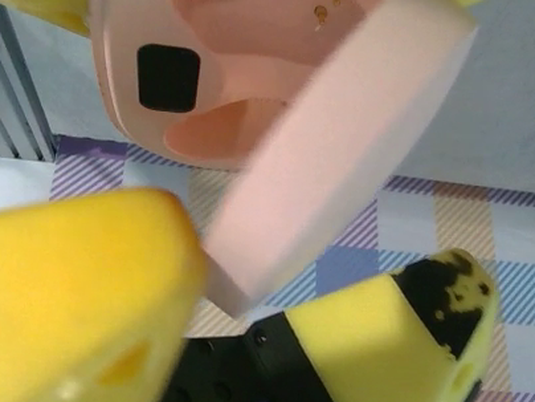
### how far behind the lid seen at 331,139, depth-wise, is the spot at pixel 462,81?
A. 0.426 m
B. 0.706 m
A

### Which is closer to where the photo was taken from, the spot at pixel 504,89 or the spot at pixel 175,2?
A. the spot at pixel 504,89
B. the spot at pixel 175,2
B

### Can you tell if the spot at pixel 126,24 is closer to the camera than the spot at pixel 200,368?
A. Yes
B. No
A

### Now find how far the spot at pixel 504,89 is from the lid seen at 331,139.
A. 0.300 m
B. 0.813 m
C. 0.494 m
C

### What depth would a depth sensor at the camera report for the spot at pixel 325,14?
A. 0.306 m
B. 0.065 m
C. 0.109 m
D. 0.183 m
B

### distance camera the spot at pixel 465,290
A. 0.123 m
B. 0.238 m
A

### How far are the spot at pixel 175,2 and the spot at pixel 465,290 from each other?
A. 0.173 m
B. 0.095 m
B

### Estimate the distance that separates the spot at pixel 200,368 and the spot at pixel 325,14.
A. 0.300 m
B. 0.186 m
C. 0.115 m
C

